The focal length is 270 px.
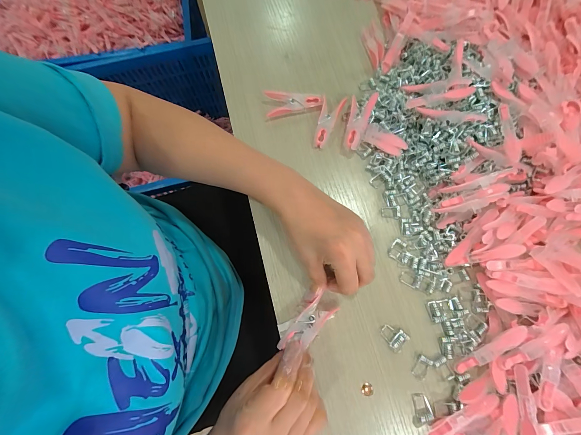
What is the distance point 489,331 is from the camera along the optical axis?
0.966ft

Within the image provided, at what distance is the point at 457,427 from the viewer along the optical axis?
253mm

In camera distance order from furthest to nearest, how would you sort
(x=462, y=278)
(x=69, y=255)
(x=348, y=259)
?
(x=462, y=278), (x=348, y=259), (x=69, y=255)

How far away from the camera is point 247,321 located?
0.464m

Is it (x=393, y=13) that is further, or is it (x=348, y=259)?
(x=393, y=13)

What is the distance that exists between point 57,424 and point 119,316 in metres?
0.066

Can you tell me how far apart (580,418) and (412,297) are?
0.171 meters

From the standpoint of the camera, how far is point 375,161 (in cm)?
35.2

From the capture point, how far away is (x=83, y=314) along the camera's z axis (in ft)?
0.606

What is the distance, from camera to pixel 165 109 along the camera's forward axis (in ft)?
0.978

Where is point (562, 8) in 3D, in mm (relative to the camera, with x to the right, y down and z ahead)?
(372, -286, 373)

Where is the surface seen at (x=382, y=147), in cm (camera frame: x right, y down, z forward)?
(12.0, -9.1, 35.5)

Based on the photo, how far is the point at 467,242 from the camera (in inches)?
11.97

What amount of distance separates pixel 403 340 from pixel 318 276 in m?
0.116

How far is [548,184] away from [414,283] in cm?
18.0

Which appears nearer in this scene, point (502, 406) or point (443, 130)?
point (502, 406)

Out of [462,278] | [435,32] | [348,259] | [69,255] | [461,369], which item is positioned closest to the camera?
[69,255]

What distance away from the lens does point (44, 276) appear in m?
0.169

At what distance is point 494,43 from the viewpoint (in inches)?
14.25

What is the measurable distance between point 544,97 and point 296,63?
324 mm

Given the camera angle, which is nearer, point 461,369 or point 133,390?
point 133,390

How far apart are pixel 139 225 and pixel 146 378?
0.378 feet

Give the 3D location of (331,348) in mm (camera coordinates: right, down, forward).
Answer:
(44, 141, 291)
